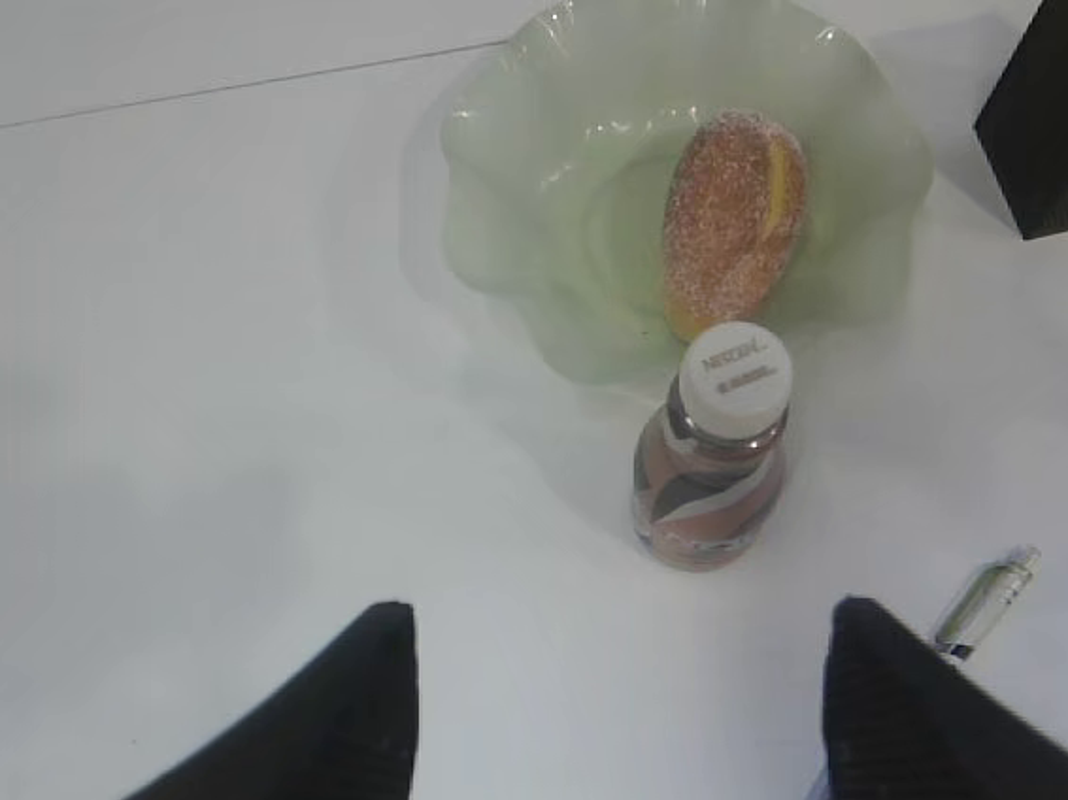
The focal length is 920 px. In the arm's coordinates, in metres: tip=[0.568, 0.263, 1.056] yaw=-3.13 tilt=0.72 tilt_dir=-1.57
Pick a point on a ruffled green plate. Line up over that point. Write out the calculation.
Ruffled green plate: at (512, 227)
Where the gripper would land: (605, 734)
Gap right in the image ≈ -0.045 m
Gap up in the image ≈ 0.226 m
Image right, in the arm's axes = (cos(yaw), sin(yaw)) = (cos(-3.13), sin(-3.13)) = (-1.000, -0.012)
Image up, in the arm's axes = (-sin(yaw), cos(yaw)) = (0.012, -1.000)
Move = gap right × image right + gap up × image up = -0.045 × (-1.000, -0.012) + 0.226 × (0.012, -1.000) = (0.048, -0.225) m
Target = tip + move = (0.568, 0.263) + (0.048, -0.225) = (0.616, 0.038) m
Length of the move = √(0.048² + (-0.225)²) = 0.230 m
Lined up already (within 0.02 m)? 0.230 ≥ 0.02, so no
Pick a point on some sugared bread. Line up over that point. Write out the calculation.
Sugared bread: at (727, 216)
Where the gripper would land: (605, 734)
Gap right in the image ≈ 0.050 m
Gap up in the image ≈ 0.208 m
Image right, in the arm's axes = (cos(yaw), sin(yaw)) = (cos(-3.13), sin(-3.13)) = (-1.000, -0.012)
Image up, in the arm's axes = (-sin(yaw), cos(yaw)) = (0.012, -1.000)
Move = gap right × image right + gap up × image up = 0.050 × (-1.000, -0.012) + 0.208 × (0.012, -1.000) = (-0.048, -0.209) m
Target = tip + move = (0.568, 0.263) + (-0.048, -0.209) = (0.520, 0.054) m
Length of the move = √((-0.048)² + (-0.209)²) = 0.214 m
Lined up already (within 0.02 m)? 0.214 ≥ 0.02, so no
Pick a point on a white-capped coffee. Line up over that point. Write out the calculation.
White-capped coffee: at (716, 463)
Where the gripper would land: (605, 734)
Gap right in the image ≈ 0.033 m
Gap up in the image ≈ 0.077 m
Image right, in the arm's axes = (cos(yaw), sin(yaw)) = (cos(-3.13), sin(-3.13)) = (-1.000, -0.012)
Image up, in the arm's axes = (-sin(yaw), cos(yaw)) = (0.012, -1.000)
Move = gap right × image right + gap up × image up = 0.033 × (-1.000, -0.012) + 0.077 × (0.012, -1.000) = (-0.032, -0.077) m
Target = tip + move = (0.568, 0.263) + (-0.032, -0.077) = (0.536, 0.186) m
Length of the move = √((-0.032)² + (-0.077)²) = 0.083 m
Lined up already (within 0.02 m)? 0.083 ≥ 0.02, so no
